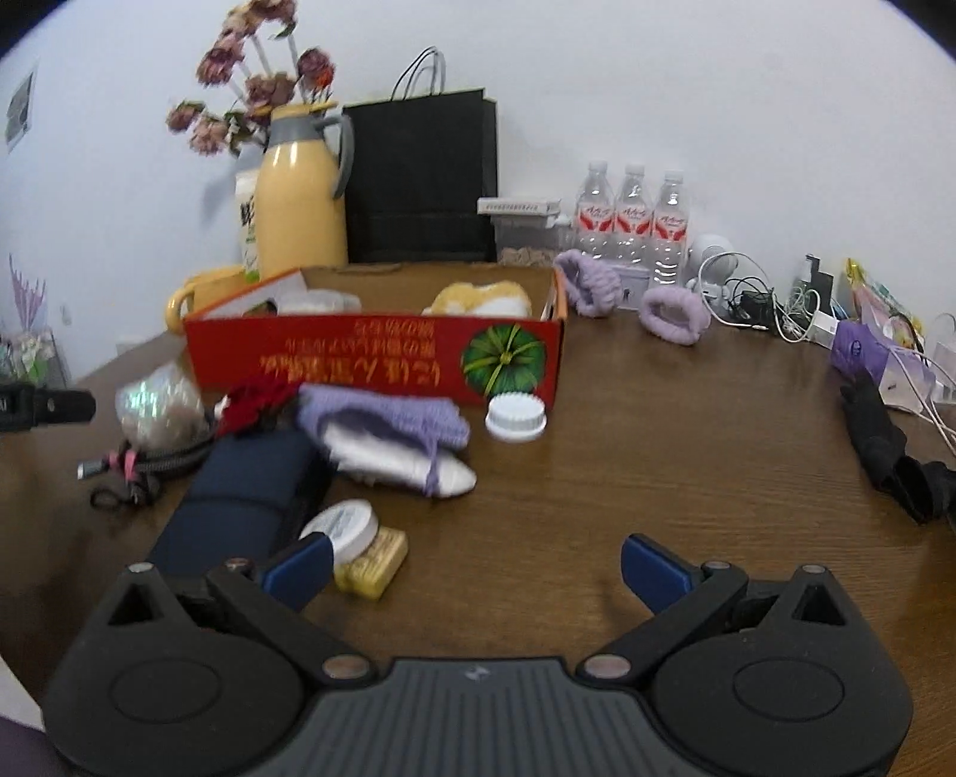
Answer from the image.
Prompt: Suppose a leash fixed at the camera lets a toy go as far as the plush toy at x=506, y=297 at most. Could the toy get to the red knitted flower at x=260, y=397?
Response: Yes

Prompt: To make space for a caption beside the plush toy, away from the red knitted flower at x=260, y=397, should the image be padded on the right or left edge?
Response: Right

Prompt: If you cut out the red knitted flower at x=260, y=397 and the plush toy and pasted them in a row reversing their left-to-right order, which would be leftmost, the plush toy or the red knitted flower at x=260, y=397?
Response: The plush toy

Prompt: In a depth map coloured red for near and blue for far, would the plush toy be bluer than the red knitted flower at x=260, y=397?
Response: Yes

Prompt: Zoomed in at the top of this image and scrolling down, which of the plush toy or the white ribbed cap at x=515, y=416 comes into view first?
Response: The plush toy

